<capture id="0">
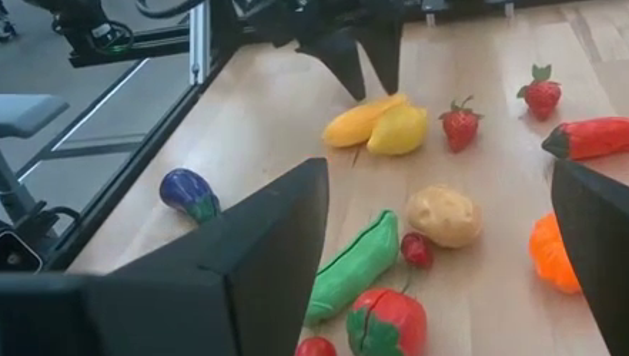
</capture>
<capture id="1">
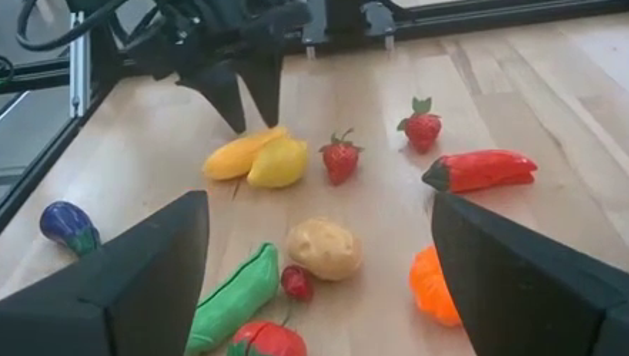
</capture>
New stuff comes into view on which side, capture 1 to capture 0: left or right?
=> Left.
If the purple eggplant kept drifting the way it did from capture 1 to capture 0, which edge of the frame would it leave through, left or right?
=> Right.
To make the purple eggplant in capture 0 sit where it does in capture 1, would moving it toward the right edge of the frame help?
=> No.
